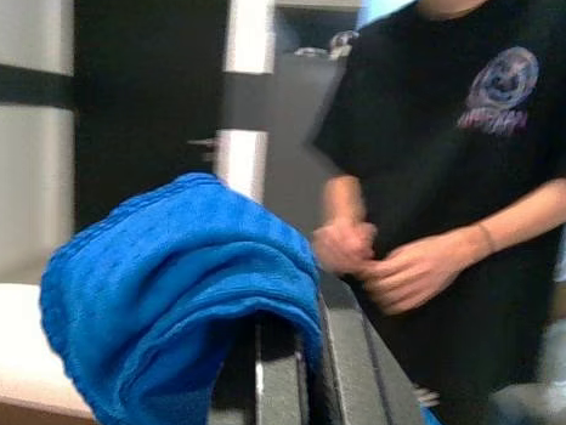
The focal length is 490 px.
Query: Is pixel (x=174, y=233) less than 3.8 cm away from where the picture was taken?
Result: no
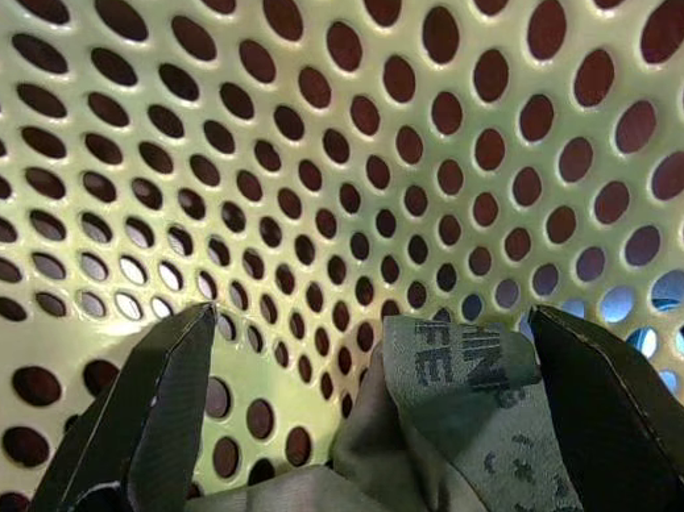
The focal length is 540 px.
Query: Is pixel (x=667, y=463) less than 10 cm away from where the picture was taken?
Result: yes
